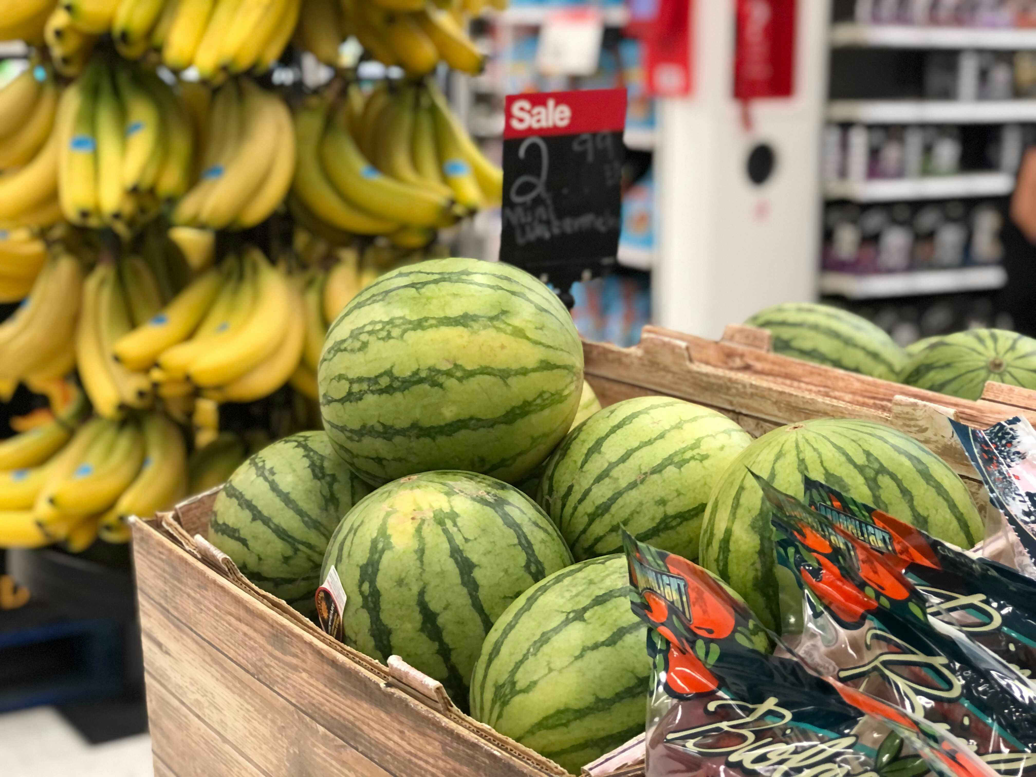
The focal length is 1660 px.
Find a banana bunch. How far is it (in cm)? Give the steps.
Location: (386, 165)
Edge pixels: (297, 150), (500, 181)
Size in the image = √((500 - 297)² + (181 - 150)²) = 205 px
True size ≈ 22.4 cm
Distance = focal length · true size / size in the image = 1660 · 22.4 / 205 = 181.4 cm
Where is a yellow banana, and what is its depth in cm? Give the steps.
Location: (318, 178)
Edge pixels: (295, 112), (354, 233)
Size in the image = √((354 - 295)² + (233 - 112)²) = 135 px
True size ≈ 14.4 cm
Distance = focal length · true size / size in the image = 1660 · 14.4 / 135 = 177.1 cm
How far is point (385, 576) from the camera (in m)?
1.040
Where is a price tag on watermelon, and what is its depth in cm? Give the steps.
Location: (563, 182)
Edge pixels: (556, 286), (571, 91)
Size in the image = √((571 - 556)² + (286 - 91)²) = 196 px
True size ≈ 16.2 cm
Distance = focal length · true size / size in the image = 1660 · 16.2 / 196 = 137.2 cm
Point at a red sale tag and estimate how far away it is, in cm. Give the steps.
Location: (565, 113)
Edge pixels: (505, 117), (625, 108)
Size in the image = √((625 - 505)² + (117 - 108)²) = 120 px
True size ≈ 9.9 cm
Distance = focal length · true size / size in the image = 1660 · 9.9 / 120 = 136.9 cm
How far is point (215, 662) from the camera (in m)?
1.126
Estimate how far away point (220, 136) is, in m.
1.745
